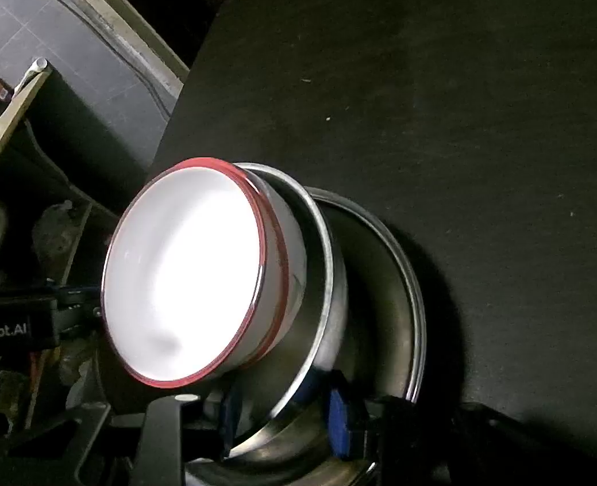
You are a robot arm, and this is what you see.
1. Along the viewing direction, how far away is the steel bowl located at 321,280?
Measured from the camera, the steel bowl located at 321,280 is 13.0 centimeters away.
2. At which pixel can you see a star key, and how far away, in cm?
I can't tell, because I don't see any star key.
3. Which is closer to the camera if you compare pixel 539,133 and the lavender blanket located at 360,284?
No lavender blanket in view, so I can't say.
